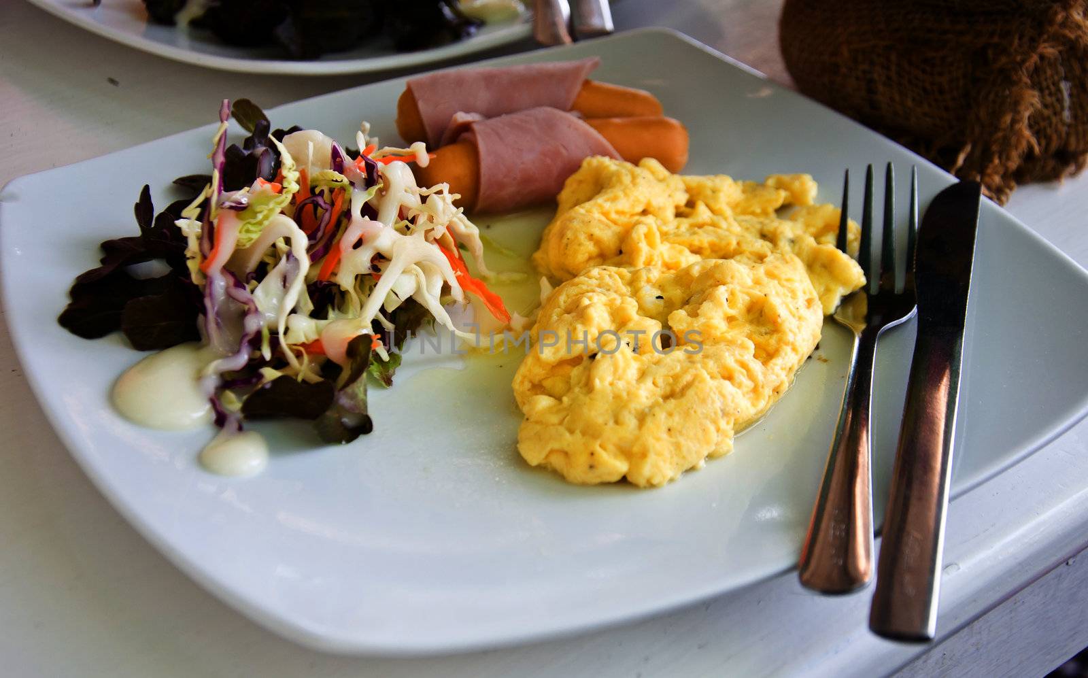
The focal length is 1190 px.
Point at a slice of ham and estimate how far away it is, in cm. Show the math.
Position in the image: (496, 92)
Opposite edges: (418, 105), (598, 63)
Span in pixels = √((598 - 418)² + (105 - 63)²) = 185 px
Real span ≈ 7.5 cm
Distance from the camera = focal length · real span / span in pixels = 1190 · 7.5 / 185 = 48.2 cm
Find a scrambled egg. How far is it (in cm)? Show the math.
Position in the image: (670, 318)
Opposite edges: (530, 462), (808, 177)
Span in pixels = √((808 - 530)² + (462 - 177)²) = 398 px
Real span ≈ 13.1 cm
Distance from the camera = focal length · real span / span in pixels = 1190 · 13.1 / 398 = 39.2 cm
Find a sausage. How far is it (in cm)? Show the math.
Position in the image: (612, 128)
Opposite edges: (416, 177), (685, 133)
Span in pixels = √((685 - 416)² + (177 - 133)²) = 273 px
Real span ≈ 11.1 cm
Distance from the camera = focal length · real span / span in pixels = 1190 · 11.1 / 273 = 48.4 cm
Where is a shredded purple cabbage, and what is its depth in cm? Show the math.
Position in the image: (219, 183)
Opposite edges: (205, 256), (228, 99)
Span in pixels = √((228 - 205)² + (256 - 99)²) = 159 px
Real span ≈ 5.2 cm
Distance from the camera = focal length · real span / span in pixels = 1190 · 5.2 / 159 = 38.9 cm
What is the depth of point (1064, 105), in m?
0.497
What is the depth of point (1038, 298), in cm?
41.2
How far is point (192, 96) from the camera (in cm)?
55.3
